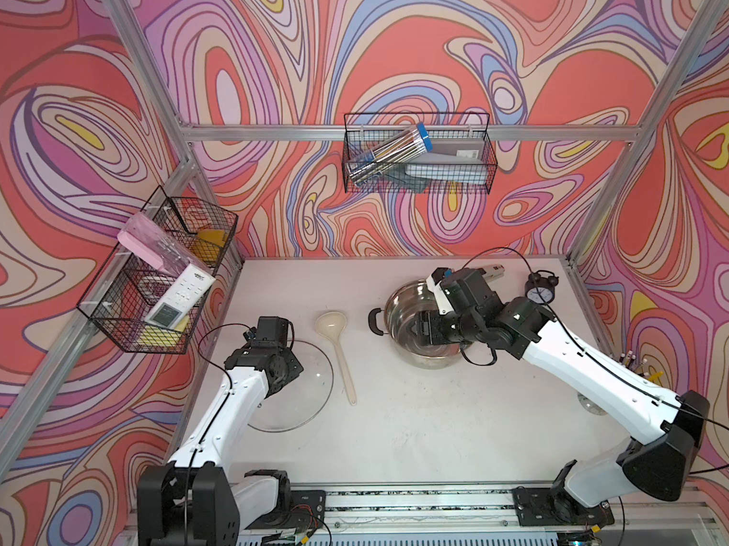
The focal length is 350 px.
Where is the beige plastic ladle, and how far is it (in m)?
(349, 385), 0.922 m
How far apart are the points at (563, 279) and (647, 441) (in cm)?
82.8
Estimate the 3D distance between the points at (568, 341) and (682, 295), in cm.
52.9
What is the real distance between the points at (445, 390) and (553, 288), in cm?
46.3
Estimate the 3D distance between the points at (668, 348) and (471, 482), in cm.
56.2
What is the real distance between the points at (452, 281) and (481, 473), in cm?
50.6
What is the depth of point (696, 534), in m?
0.724
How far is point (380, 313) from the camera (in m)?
0.943
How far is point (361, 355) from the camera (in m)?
0.989
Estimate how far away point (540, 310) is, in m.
0.519
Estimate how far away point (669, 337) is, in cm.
84.5
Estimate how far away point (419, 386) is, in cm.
93.0
